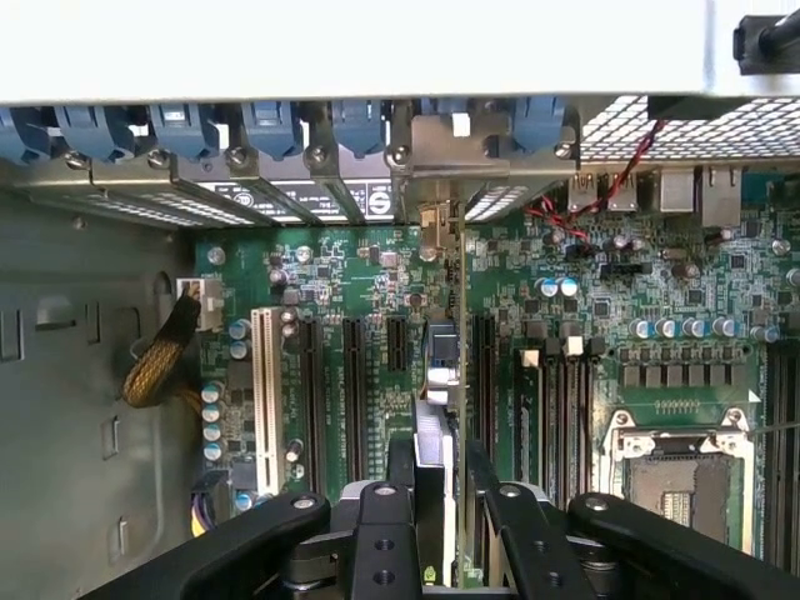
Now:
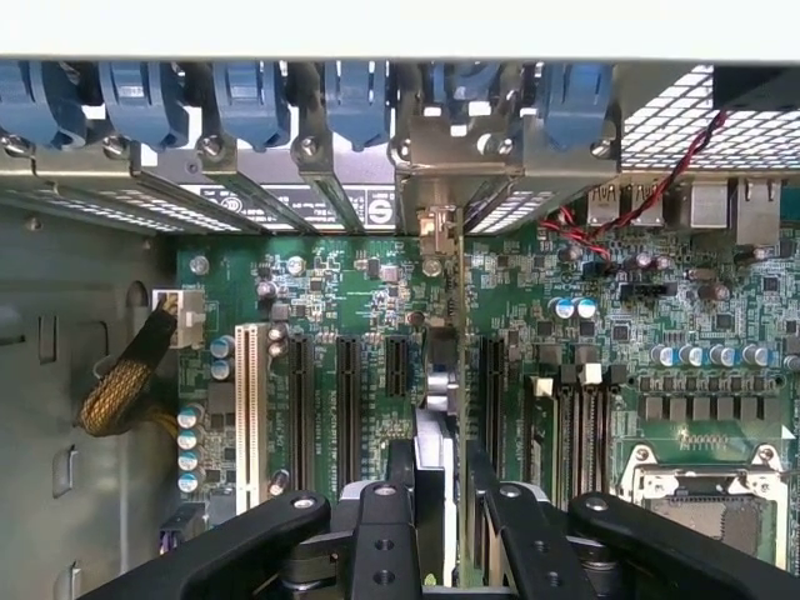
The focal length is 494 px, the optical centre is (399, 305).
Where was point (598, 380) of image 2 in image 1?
[579, 352]
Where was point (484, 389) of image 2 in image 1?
[477, 362]
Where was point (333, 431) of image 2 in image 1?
[341, 404]
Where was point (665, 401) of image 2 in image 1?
[642, 370]
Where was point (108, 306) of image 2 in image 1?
[138, 294]
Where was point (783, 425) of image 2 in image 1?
[749, 390]
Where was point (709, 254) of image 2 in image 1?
[681, 235]
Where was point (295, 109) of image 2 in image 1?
[306, 124]
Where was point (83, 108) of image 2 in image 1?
[131, 127]
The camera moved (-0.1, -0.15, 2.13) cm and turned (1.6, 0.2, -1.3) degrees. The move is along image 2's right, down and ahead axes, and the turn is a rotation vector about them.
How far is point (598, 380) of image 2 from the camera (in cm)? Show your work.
In image 1: (579, 352)
Lens distortion: small
With the camera's turn undone = (579, 352) rotated by (-1.6, -0.2, 1.3) degrees = (576, 370)
Disparity in x = 576 − 598 = -22 px
Pixels from centre = 576 − 399 = 177 px
Depth = (focal length × move right − pixels from centre × move ahead) / disparity = (494 × (-0.1) − 177 × 2.13) / (-22) = (-49.4 − 377.01) / (-22) = -426.41 / (-22) = 19.4 cm
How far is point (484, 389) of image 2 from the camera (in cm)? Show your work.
In image 1: (477, 362)
Lens distortion: small
With the camera's turn undone = (477, 362) rotated by (-1.6, -0.2, 1.3) degrees = (474, 378)
Disparity in y = 378 − 389 = -11 px
Pixels from centre = 378 − 305 = 73 px
Depth = (focal length × move down − pixels from centre × move ahead) / disparity = (494 × (-0.15) − 73 × 2.13) / (-11) = (-74.1 − 155.49) / (-11) = -229.59 / (-11) = 20.9 cm
